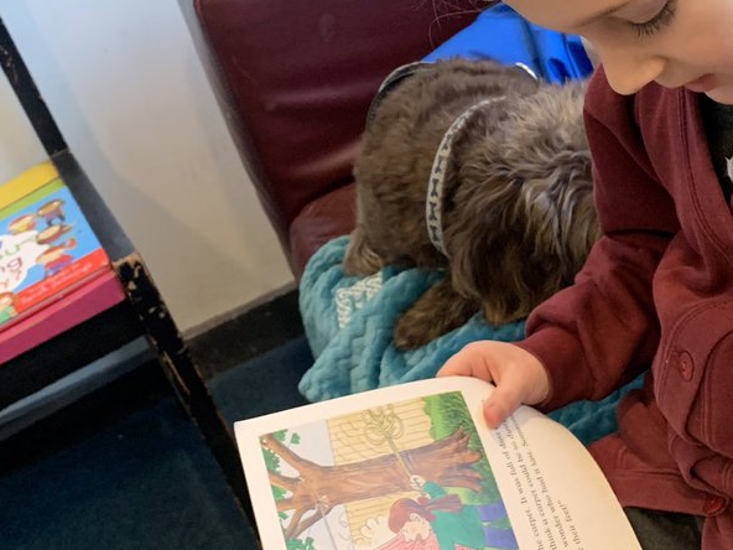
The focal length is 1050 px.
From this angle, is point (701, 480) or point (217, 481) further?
point (217, 481)

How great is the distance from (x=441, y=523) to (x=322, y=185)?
761 mm

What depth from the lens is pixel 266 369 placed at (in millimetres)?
1863

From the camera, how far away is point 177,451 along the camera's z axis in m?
1.74

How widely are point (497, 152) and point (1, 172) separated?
818 millimetres

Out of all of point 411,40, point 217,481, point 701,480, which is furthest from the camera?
point 217,481

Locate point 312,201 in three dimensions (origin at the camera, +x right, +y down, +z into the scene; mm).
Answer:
(-75, -104, 1466)

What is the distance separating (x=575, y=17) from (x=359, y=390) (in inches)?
27.9

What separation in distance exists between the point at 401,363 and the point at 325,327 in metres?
0.17

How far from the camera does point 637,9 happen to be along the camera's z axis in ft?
1.79

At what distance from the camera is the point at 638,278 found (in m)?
0.88

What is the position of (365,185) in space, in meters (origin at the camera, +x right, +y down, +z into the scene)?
(0.00, -0.11, 1.29)

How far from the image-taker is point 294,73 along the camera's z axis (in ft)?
4.38

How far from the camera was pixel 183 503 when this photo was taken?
164cm

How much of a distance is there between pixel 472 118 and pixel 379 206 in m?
0.16

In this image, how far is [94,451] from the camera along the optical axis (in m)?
1.78

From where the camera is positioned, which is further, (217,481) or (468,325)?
(217,481)

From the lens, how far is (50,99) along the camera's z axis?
1.57 metres

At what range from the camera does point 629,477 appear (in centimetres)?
83

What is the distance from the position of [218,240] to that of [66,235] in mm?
530

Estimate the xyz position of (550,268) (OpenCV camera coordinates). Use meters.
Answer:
(0.20, -0.01, 1.15)

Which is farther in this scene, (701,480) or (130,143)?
(130,143)

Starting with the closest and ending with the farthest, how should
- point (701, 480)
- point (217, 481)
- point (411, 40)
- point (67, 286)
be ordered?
point (701, 480) < point (67, 286) < point (411, 40) < point (217, 481)
